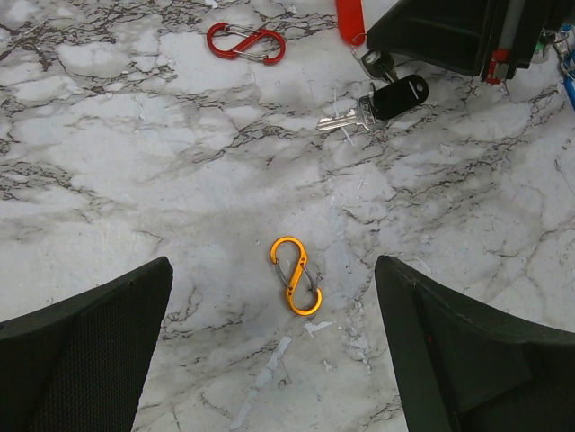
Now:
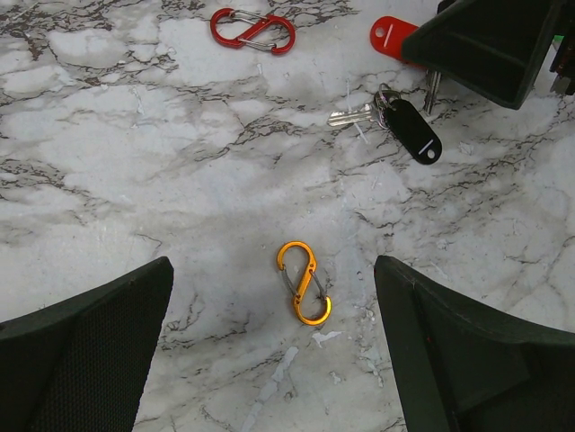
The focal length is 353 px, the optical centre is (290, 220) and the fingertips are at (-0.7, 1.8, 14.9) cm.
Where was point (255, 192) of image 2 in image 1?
[249, 191]
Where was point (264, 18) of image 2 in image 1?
[256, 31]
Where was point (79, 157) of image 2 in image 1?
[85, 159]
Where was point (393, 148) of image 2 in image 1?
[377, 150]
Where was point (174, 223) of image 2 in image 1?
[174, 220]
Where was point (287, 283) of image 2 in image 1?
[280, 276]
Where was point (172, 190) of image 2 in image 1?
[171, 190]
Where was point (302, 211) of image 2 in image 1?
[293, 209]
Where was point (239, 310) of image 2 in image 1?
[235, 301]
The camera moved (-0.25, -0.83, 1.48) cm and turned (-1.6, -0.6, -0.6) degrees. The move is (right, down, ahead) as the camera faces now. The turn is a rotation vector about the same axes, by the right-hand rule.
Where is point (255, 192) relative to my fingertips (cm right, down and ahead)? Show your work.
In image 1: (249, 191)
Lens distortion: small
Corrected for the turn = (249, 191) rotated by (1.6, 0.6, 0.6) degrees = (253, 181)
Shift in y = 181 − 192 = -11 px
Pixels from centre = 181 − 220 = -39 px
Depth = (focal length × move down − pixels from centre × move ahead) ÷ shift = (353 × (-0.83) − (-39) × 1.48) ÷ (-11) = (-292.99 − (-57.72)) ÷ (-11) = -235.27 ÷ (-11) = 21.4 cm
Right of the camera = (x − centre x) × depth ÷ focal length = (255 − 290) × 21.4 ÷ 353 = -2.1 cm
Down from the camera = (y − centre y) × depth ÷ focal length = (192 − 220) × 21.4 ÷ 353 = -1.7 cm
Offset = (right, down, depth) − fingertips = (-2.1, -1.7, 21.4) − (-0.7, 1.8, 14.9) = (-1.4, -3.5, 6.5) cm
Would closing now pinch that exact spot? no
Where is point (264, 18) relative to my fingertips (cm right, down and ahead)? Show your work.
In image 1: (256, 31)
Lens distortion: small
Corrected for the turn = (256, 31) rotated by (1.6, 0.6, 0.6) degrees = (261, 18)
Shift in x = 261 − 264 = -3 px, too small to triangulate
Depth by eye ≈ 21.0 cm
Right of the camera = (x − centre x) × depth ÷ focal length = (264 − 290) × 21.0 ÷ 353 = -1.5 cm
Down from the camera = (y − centre y) × depth ÷ focal length = (18 − 220) × 21.0 ÷ 353 = -12.0 cm
Offset = (right, down, depth) − fingertips = (-1.5, -12.0, 21.0) − (-0.7, 1.8, 14.9) = (-0.8, -13.8, 6.1) cm
Would closing now pinch that exact spot? no
